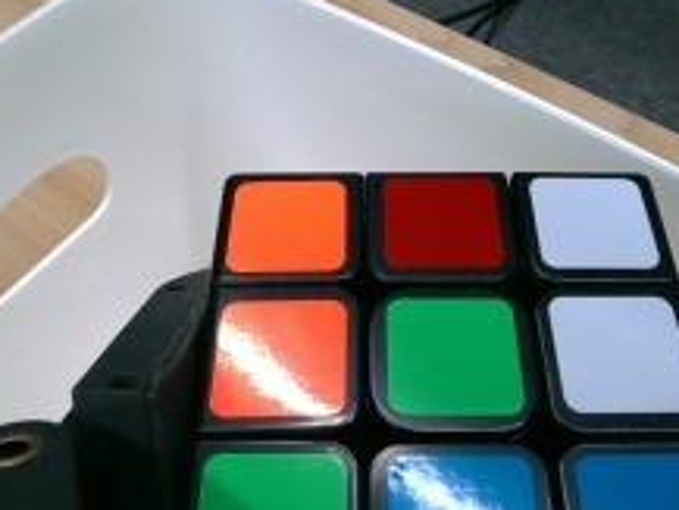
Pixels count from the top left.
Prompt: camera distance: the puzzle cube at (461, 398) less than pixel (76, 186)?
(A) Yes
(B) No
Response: A

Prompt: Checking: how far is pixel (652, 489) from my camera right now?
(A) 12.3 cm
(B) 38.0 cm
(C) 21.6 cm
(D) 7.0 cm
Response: D

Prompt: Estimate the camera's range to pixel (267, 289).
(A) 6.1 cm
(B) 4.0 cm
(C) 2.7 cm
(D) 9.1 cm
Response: D

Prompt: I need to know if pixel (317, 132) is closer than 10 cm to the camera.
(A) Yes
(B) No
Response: B

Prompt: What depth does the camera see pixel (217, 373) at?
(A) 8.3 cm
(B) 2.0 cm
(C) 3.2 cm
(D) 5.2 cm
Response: A

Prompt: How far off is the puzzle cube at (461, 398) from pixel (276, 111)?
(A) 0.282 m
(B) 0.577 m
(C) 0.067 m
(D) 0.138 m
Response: D

